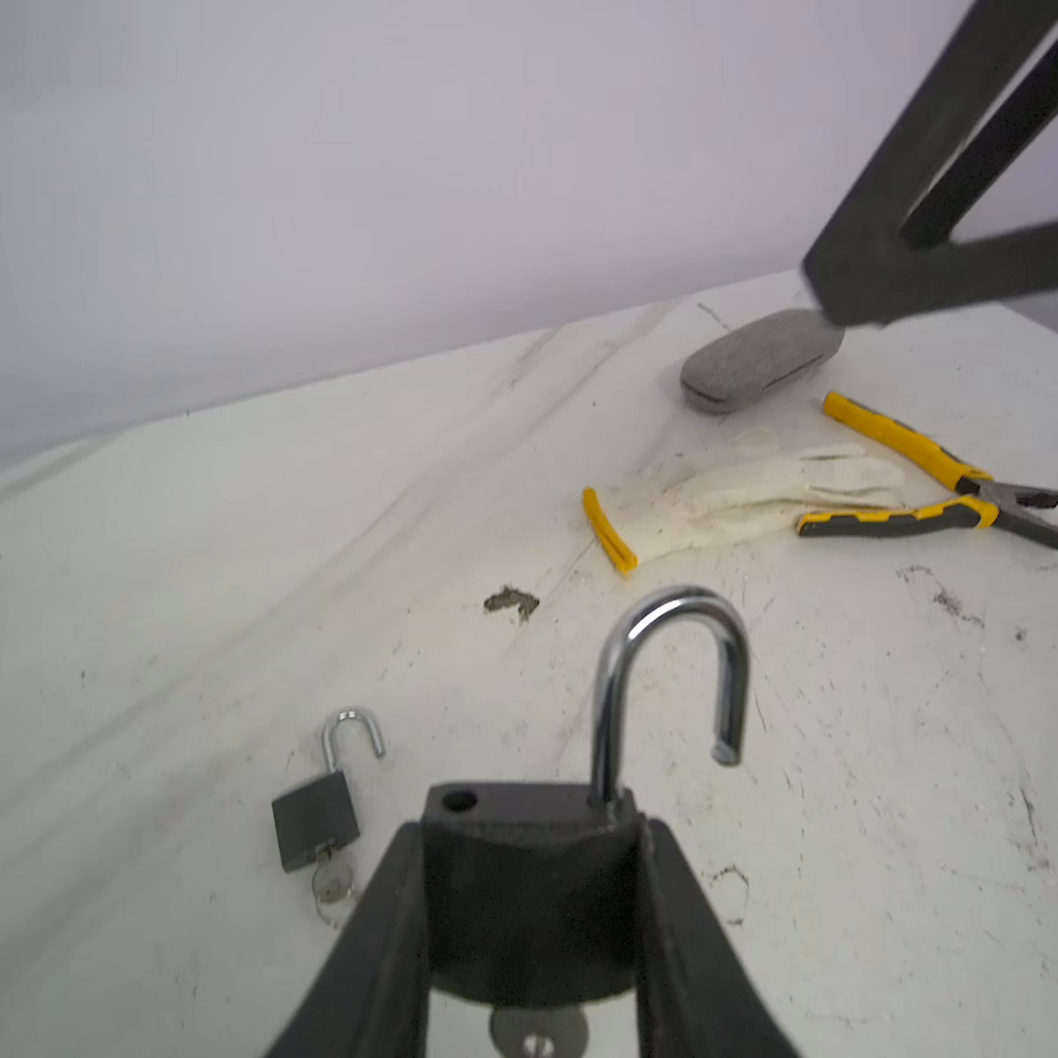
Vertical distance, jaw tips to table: 17.2 centimetres
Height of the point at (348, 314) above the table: 3.6 centimetres
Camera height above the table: 27.5 centimetres
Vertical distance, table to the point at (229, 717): 0.0 centimetres
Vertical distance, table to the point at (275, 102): 18.1 centimetres
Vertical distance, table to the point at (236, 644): 0.0 centimetres
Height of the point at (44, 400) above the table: 1.8 centimetres
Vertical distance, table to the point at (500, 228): 8.1 centimetres
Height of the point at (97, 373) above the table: 3.0 centimetres
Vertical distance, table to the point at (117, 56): 21.2 centimetres
